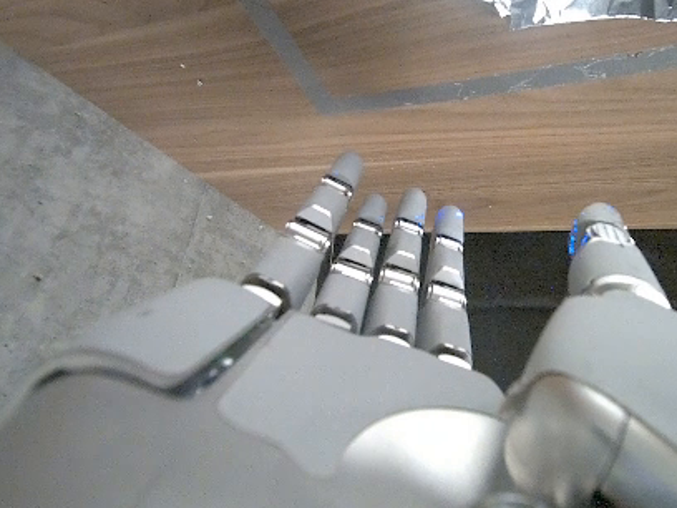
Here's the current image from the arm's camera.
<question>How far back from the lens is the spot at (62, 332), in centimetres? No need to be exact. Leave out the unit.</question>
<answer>38</answer>
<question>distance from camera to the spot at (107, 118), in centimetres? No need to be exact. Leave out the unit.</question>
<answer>41</answer>
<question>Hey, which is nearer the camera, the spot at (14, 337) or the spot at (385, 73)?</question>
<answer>spot at (385, 73)</answer>
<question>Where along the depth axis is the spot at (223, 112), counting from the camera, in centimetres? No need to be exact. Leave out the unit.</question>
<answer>36</answer>
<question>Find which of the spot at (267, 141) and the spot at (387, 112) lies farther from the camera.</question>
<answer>spot at (267, 141)</answer>
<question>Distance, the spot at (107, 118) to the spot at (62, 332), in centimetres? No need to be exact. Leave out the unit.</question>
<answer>19</answer>
